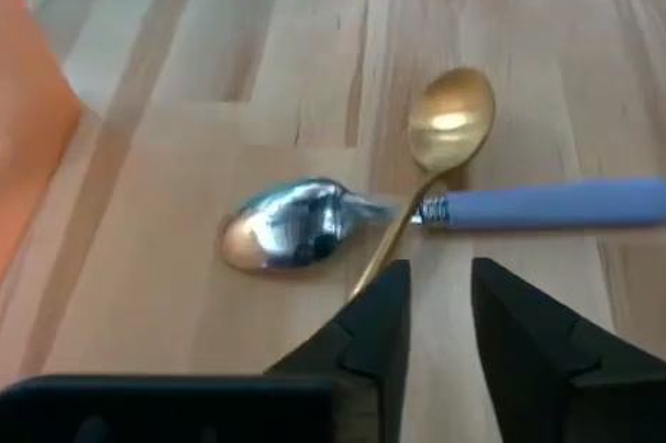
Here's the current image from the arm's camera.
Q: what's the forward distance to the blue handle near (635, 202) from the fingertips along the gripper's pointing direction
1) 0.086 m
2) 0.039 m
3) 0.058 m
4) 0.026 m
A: 3) 0.058 m
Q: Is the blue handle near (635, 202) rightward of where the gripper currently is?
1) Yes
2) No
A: 1) Yes
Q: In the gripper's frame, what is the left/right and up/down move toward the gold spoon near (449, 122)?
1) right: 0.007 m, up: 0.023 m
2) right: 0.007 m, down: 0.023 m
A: 1) right: 0.007 m, up: 0.023 m
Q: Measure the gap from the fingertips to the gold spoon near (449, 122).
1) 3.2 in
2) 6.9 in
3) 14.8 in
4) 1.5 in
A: 1) 3.2 in
